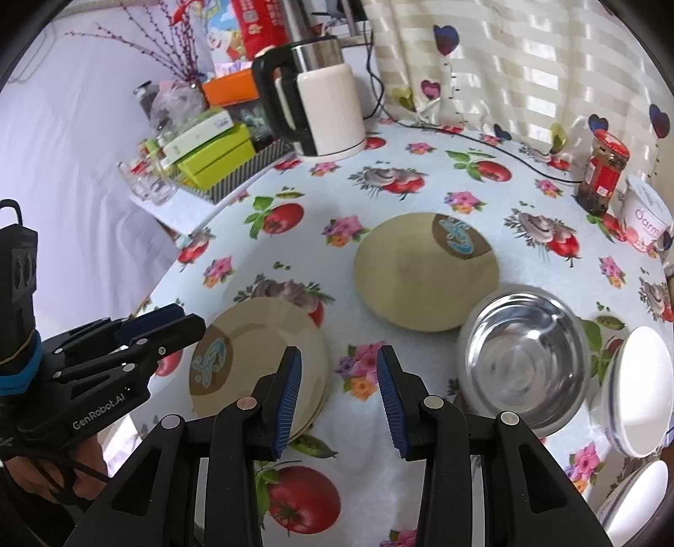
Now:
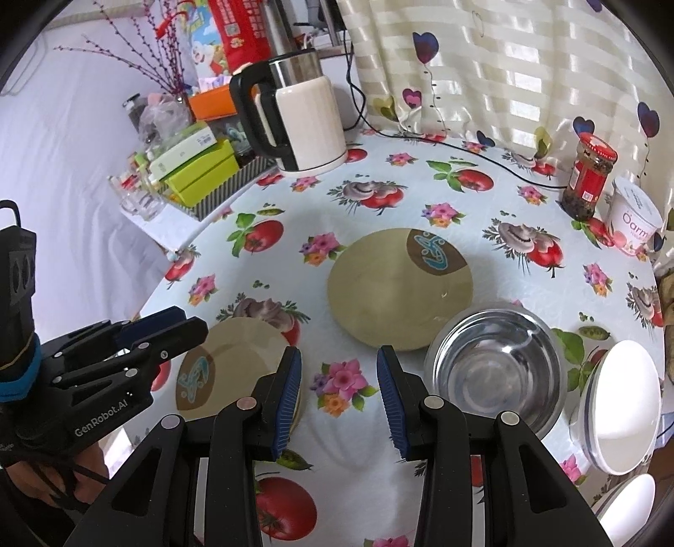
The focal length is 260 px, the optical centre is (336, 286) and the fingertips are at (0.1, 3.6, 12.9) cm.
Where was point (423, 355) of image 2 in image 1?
[455, 336]
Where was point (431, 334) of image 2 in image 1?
[462, 315]
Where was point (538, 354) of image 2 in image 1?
[562, 339]
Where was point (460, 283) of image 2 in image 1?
[486, 268]
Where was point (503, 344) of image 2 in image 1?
[530, 328]
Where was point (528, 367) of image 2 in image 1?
[553, 352]
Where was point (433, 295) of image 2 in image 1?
[460, 278]
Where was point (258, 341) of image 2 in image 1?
[279, 323]
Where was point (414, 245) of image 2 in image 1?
[439, 230]
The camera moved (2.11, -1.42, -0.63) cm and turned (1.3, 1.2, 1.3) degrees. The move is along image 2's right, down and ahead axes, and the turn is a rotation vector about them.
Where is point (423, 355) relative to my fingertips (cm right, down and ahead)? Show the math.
Match in image 1: (455, 336)
Lens distortion: too large to triangulate
Estimated depth ≈ 22.4 cm
Right of the camera ≈ 8.1 cm
Down from the camera ≈ 6.4 cm
From the fingertips = (right, down, depth) - fingertips = (8.1, 6.4, 22.4) - (0.1, 3.6, 12.9) = (8.0, 2.8, 9.5) cm
Would closing now pinch that exact spot? no
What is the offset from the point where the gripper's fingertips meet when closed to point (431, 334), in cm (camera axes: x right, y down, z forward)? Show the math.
Match in image 1: (462, 315)
Lens distortion: too large to triangulate
Estimated depth ≈ 21.6 cm
Right of the camera ≈ 8.5 cm
Down from the camera ≈ 4.2 cm
From the fingertips = (right, down, depth) - fingertips = (8.5, 4.2, 21.6) - (0.1, 3.6, 12.9) = (8.4, 0.6, 8.7) cm
Would closing now pinch that exact spot? no
